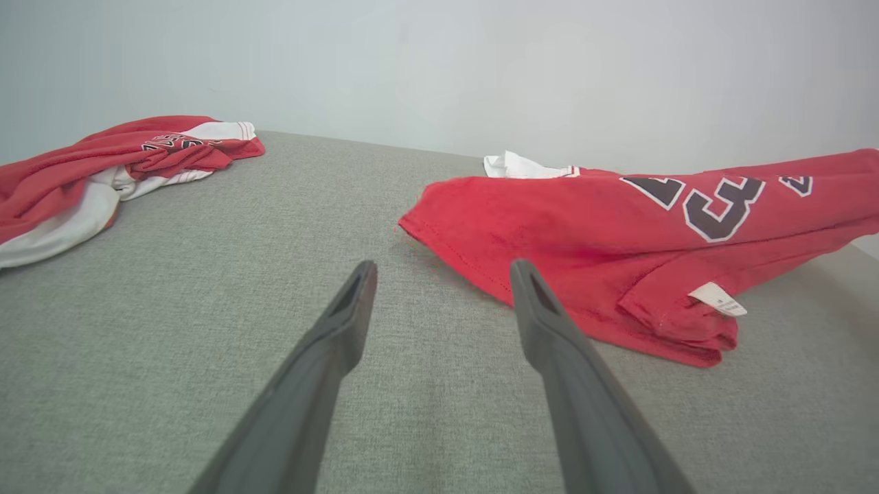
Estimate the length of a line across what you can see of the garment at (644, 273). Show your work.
Physical span ≈ 13.1 cm
Opposite edges: (638, 174), (649, 353)
Apparent span = √((649 - 638)² + (353 - 174)²) = 179 px
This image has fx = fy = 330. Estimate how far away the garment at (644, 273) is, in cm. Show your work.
Depth = focal length · physical span / apparent span = 330 · 13.1 / 179 = 24.2 cm
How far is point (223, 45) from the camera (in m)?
0.515
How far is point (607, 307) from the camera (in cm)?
22.8
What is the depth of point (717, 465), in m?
0.174
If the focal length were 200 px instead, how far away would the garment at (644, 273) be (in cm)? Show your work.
Depth = focal length · physical span / apparent span = 200 · 13.1 / 179 = 14.6 cm
